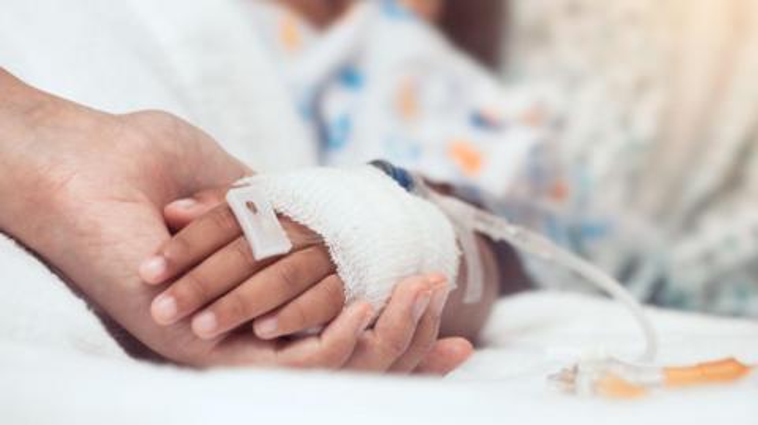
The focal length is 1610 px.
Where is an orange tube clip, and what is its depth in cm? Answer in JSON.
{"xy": [706, 373], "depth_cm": 53.1}
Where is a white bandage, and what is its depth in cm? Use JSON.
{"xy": [365, 226], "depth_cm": 56.7}
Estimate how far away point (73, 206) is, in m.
0.567
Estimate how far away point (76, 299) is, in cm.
56.3
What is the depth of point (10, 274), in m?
0.558
